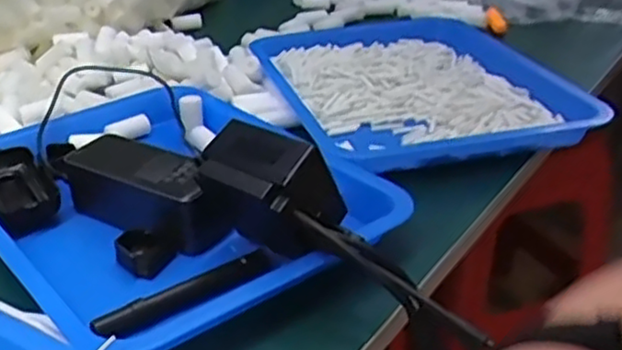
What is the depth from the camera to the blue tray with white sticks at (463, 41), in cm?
75.2
